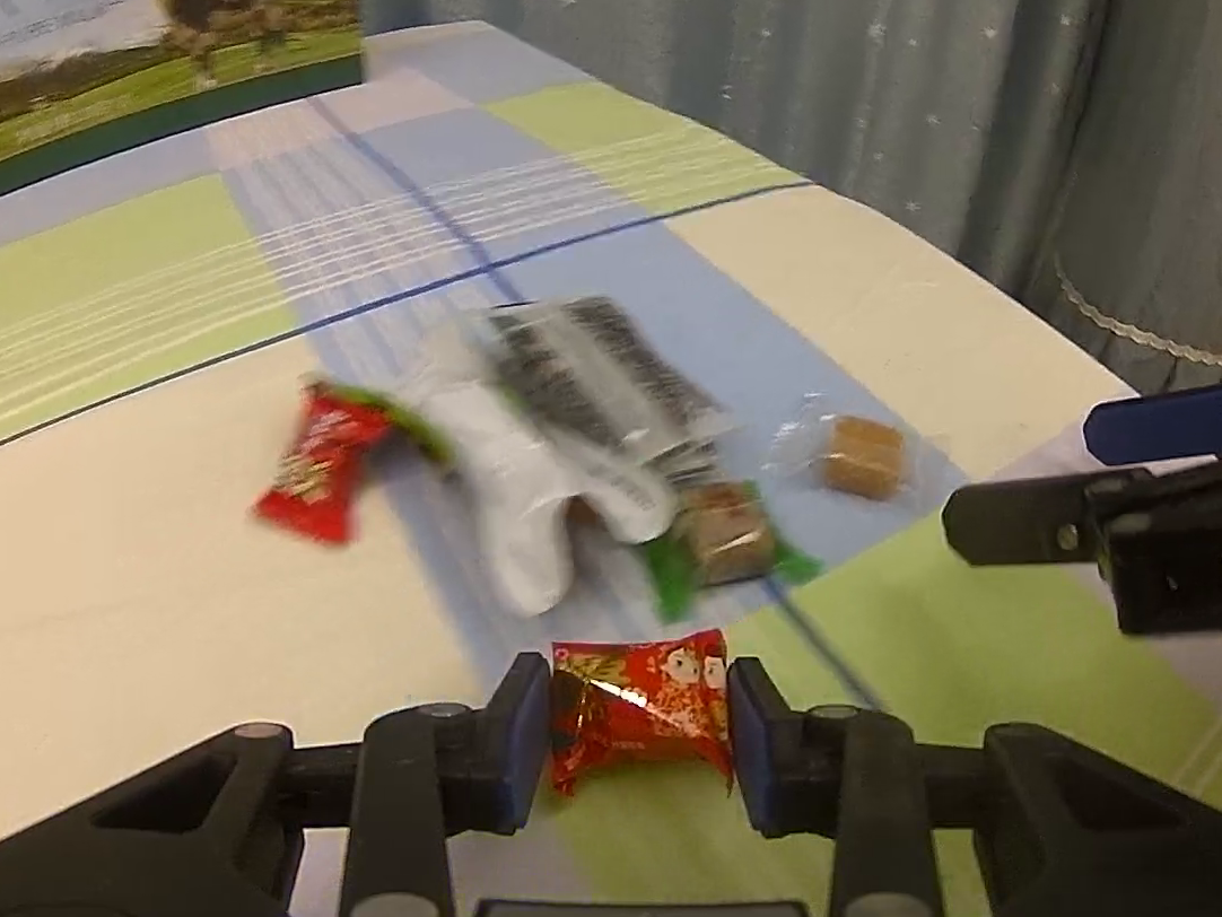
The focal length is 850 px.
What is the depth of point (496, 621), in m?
0.19
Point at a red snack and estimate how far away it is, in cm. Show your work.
Position in the image: (322, 465)
Opposite edges: (299, 531), (352, 401)
Size in the image = √((352 − 299)² + (531 − 401)²) = 140 px
Physical size ≈ 3.7 cm
Distance = focal length × physical size ÷ size in the image = 850 × 3.7 ÷ 140 = 22.5 cm
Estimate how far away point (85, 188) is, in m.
0.37
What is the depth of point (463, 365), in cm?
22.7
